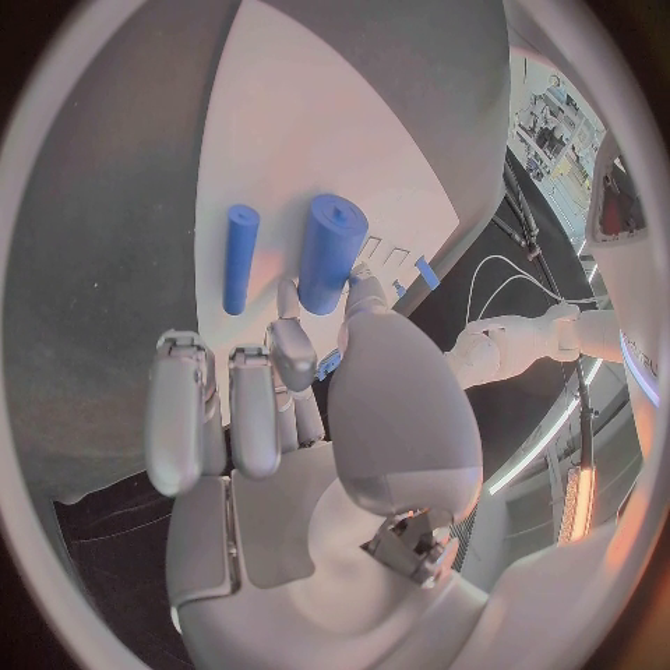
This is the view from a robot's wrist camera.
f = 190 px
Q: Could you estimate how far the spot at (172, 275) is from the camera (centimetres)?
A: Looks like 7.6 centimetres.
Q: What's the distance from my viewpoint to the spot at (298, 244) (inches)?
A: 4.5 inches or so.
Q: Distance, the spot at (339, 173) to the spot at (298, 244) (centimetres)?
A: Looks like 4.4 centimetres.
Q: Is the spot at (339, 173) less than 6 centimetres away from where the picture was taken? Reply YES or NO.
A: NO
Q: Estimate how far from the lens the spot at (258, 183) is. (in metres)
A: Roughly 0.071 metres.
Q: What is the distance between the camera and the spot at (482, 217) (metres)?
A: It's 0.370 metres away.
